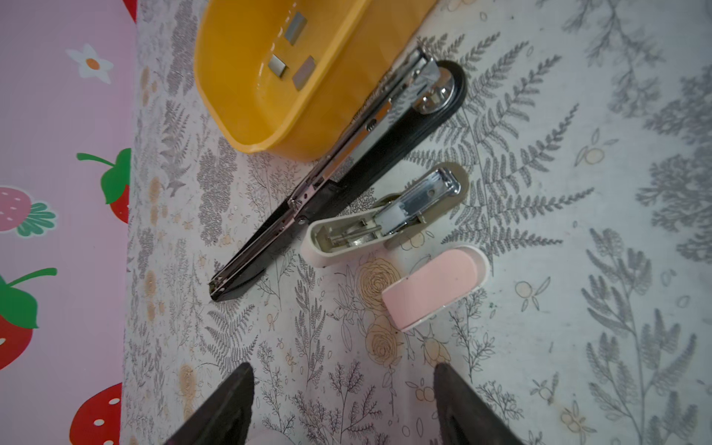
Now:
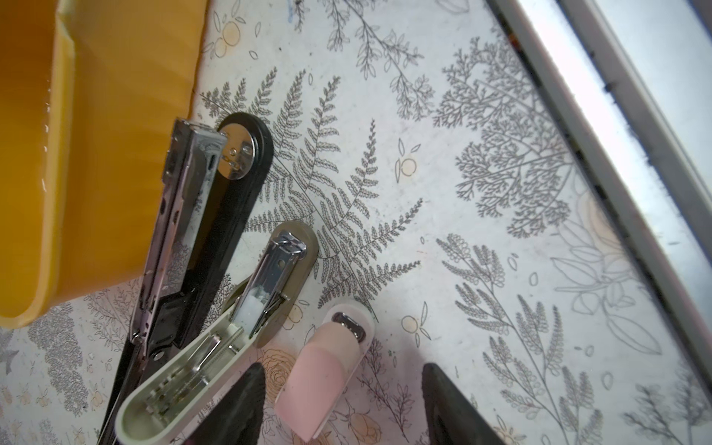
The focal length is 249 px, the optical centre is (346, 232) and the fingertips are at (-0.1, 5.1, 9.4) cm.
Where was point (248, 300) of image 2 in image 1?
[394, 208]
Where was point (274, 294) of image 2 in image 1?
[416, 214]
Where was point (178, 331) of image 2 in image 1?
[319, 212]
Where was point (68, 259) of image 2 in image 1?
[300, 119]
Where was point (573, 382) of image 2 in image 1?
[677, 408]
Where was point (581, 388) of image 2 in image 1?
[683, 418]
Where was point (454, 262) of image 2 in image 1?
[599, 254]
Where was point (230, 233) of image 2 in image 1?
[395, 154]
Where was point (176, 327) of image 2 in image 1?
[319, 208]
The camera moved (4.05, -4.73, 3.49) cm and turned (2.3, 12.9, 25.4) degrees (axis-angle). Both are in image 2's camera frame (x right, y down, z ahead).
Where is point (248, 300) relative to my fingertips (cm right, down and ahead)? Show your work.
Same point in image 1: (394, 208)
Lens distortion: small
Corrected for the turn = (394, 208) rotated by (-2.3, -12.9, -25.4) degrees = (327, 212)
Disparity in y = 212 - 300 = -88 px
Pixels from centre = 212 - 232 = -20 px
Depth = (focal length * move down - pixels from centre * move ahead) / disparity = (249 * (-4.73) - (-20) * 3.49) / (-88) = (-1177.77 - (-69.8)) / (-88) = -1107.97 / (-88) = 12.6 cm
Right of the camera: about -4.9 cm
Down from the camera: about 3.2 cm
Offset = (right, down, depth) - fingertips = (-4.9, 3.2, 12.6) - (-0.1, 5.1, 9.4) = (-4.8, -1.9, 3.2) cm
If I closed now, would that point be between the fingertips? no
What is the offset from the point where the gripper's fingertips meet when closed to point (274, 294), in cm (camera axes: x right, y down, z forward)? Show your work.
Same point in image 1: (416, 214)
Lens distortion: small
Corrected for the turn = (416, 214) rotated by (-2.3, -12.9, -25.4) degrees = (348, 209)
Disparity in y = 209 - 294 = -85 px
Pixels from centre = 209 - 232 = -23 px
Depth = (focal length * move down - pixels from centre * move ahead) / disparity = (249 * (-4.73) - (-23) * 3.49) / (-85) = (-1177.77 - (-80.27)) / (-85) = -1097.5 / (-85) = 12.9 cm
Right of the camera: about -3.7 cm
Down from the camera: about 3.0 cm
Offset = (right, down, depth) - fingertips = (-3.7, 3.0, 12.9) - (-0.1, 5.1, 9.4) = (-3.6, -2.1, 3.5) cm
If I closed now, would that point be between the fingertips? no
